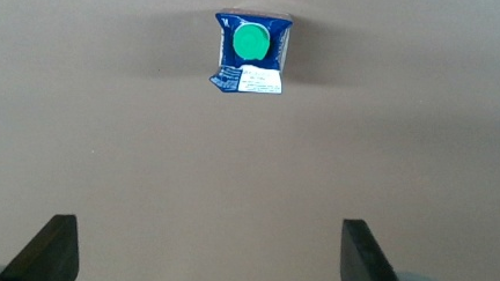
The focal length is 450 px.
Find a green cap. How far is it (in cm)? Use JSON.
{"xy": [251, 39], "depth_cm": 39.3}
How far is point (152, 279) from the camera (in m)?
0.674
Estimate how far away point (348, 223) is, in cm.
14.5
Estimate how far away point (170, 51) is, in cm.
61.2
